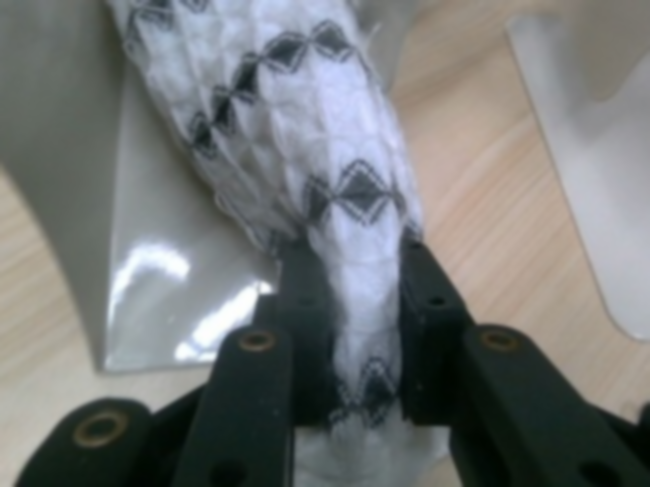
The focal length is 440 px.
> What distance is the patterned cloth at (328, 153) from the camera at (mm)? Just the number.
82
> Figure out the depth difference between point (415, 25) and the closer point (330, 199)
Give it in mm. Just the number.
95
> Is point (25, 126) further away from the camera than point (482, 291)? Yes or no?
No.
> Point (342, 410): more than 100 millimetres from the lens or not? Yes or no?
No.
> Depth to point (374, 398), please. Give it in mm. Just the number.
78
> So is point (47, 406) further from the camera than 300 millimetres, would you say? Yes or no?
No.
